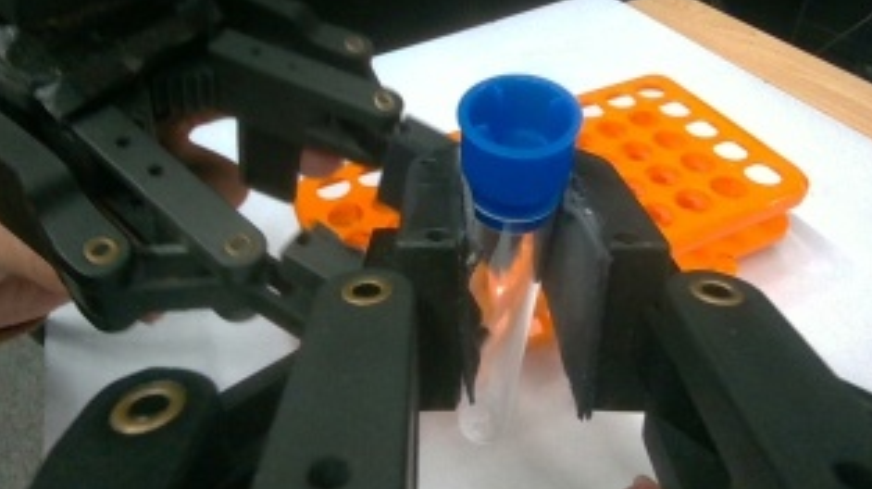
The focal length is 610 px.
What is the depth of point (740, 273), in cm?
31.7
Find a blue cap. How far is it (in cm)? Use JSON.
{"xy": [517, 112], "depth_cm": 7.3}
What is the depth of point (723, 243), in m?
0.306
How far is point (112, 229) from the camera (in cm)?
11.6
